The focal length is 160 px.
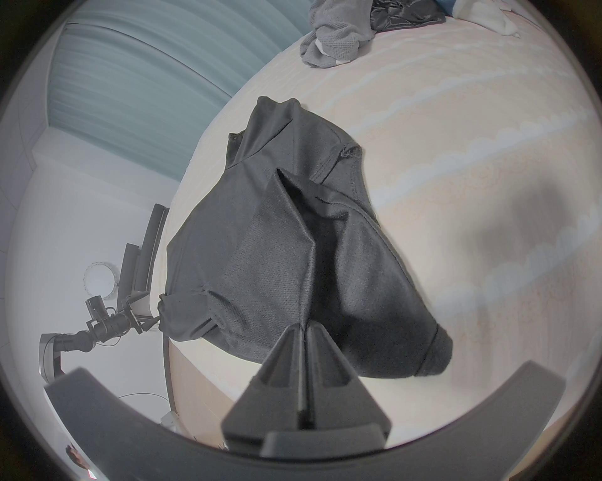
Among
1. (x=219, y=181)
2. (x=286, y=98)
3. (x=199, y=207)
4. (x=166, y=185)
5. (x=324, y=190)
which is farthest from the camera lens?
(x=166, y=185)

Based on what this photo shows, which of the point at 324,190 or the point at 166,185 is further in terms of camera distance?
the point at 166,185

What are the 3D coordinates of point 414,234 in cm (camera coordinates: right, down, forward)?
(6.7, -0.3, 8.4)

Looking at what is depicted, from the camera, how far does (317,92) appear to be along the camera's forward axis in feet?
0.603

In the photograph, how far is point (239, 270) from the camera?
0.143m

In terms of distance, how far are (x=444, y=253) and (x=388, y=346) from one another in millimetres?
59

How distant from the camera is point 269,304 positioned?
11.6cm

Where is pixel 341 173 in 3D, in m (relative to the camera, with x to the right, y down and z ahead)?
(0.033, -0.054, 0.123)

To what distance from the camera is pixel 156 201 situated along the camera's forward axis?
1.792m

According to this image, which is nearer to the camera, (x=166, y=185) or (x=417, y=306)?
(x=417, y=306)

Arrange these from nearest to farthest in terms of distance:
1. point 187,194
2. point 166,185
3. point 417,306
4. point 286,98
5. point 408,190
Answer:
point 417,306 → point 408,190 → point 286,98 → point 187,194 → point 166,185

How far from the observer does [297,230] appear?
0.107 metres

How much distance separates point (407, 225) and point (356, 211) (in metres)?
0.032

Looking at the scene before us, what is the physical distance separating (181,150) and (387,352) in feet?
8.056

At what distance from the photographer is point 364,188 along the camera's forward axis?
0.109 meters

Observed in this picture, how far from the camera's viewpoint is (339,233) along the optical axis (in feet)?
0.348

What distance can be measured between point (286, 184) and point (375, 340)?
0.116m

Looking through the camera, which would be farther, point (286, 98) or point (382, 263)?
point (286, 98)

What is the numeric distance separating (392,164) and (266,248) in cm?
11.3

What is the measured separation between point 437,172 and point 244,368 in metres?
0.234

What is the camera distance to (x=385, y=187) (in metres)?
0.101

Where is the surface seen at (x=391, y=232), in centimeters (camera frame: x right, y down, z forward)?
(5.6, -0.5, 9.2)

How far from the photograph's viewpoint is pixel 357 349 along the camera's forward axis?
0.081 m
